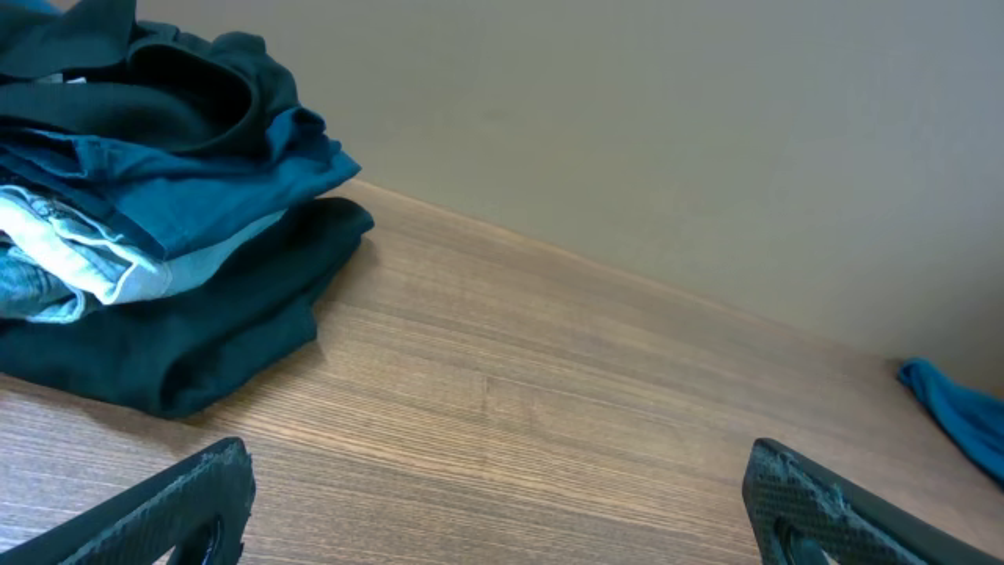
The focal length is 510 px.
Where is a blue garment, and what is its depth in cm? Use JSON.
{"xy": [176, 201], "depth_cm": 26.0}
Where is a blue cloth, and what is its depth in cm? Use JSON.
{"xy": [967, 410], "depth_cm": 66.3}
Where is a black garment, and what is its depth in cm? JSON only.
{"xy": [159, 355], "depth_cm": 24.3}
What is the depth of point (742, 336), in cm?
63.5
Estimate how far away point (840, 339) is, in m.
0.74
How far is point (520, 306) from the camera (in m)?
0.49
